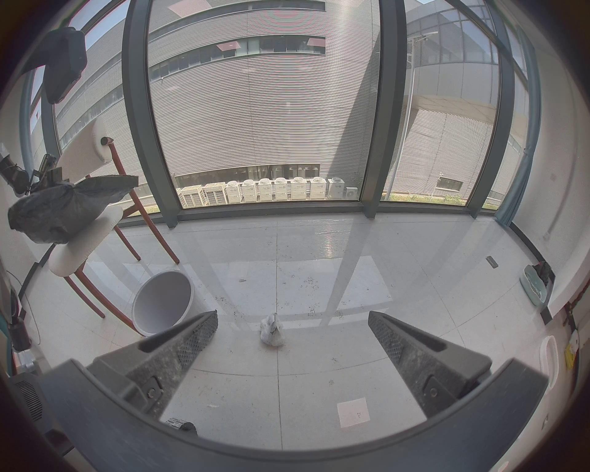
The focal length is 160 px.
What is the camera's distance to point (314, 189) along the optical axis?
114.7 cm

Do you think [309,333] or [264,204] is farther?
[264,204]

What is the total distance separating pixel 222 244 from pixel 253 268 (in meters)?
0.304

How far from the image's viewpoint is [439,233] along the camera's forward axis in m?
1.047

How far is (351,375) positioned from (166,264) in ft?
3.698

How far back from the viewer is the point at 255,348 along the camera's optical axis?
532 millimetres

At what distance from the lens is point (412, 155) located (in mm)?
966

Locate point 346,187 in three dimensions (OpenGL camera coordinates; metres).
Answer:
(0.398, 0.369, -1.152)

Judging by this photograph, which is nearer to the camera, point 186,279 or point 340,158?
point 186,279

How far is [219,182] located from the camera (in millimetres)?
1048

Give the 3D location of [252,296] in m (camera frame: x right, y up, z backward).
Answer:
(-0.197, -0.278, -0.703)

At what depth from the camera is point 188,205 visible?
45.09 inches

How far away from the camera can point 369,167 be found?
1.000 metres

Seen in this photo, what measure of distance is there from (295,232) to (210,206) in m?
0.715

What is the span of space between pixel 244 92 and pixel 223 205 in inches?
31.42

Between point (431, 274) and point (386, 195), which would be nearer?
point (431, 274)

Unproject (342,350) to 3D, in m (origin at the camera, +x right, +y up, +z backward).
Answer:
(0.186, -0.442, -0.526)

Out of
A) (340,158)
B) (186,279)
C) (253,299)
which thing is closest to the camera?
(186,279)

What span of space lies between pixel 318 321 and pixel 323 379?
23.1 cm

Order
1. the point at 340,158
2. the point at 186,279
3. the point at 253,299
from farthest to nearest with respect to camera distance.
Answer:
the point at 340,158, the point at 253,299, the point at 186,279

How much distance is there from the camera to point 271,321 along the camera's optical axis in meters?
0.549

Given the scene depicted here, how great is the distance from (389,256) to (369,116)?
0.900 metres

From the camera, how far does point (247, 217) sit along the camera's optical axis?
1180 millimetres
